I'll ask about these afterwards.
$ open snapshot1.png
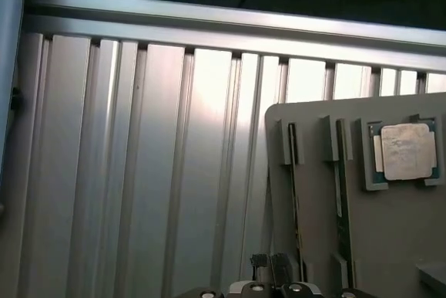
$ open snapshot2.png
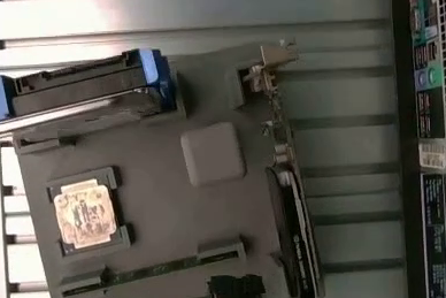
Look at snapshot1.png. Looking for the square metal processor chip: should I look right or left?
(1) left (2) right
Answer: (2)
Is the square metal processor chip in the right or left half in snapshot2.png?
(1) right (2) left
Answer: (2)
